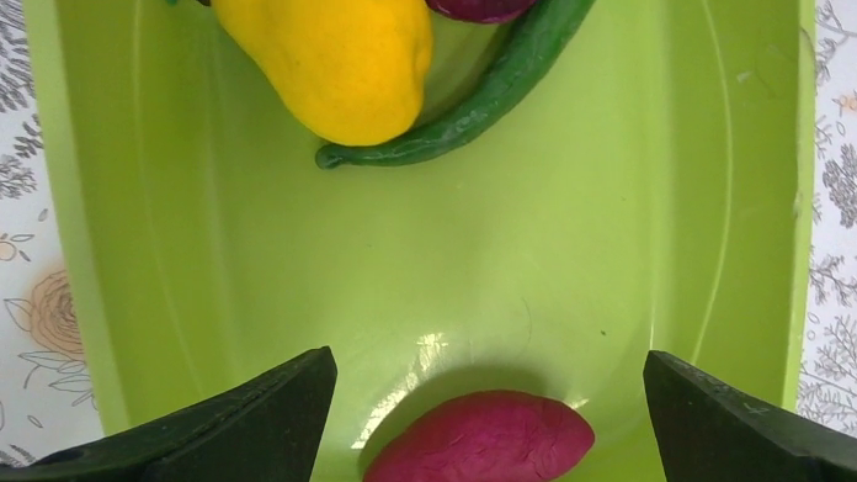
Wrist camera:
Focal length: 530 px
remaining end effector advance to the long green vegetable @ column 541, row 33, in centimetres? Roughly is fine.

16 cm forward.

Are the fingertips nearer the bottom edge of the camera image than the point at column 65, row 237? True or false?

True.

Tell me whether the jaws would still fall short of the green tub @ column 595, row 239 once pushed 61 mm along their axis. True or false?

true

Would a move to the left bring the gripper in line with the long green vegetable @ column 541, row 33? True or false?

false

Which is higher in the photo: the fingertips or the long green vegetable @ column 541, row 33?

The long green vegetable @ column 541, row 33 is higher in the photo.

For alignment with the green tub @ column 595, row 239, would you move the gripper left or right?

Looks like right.

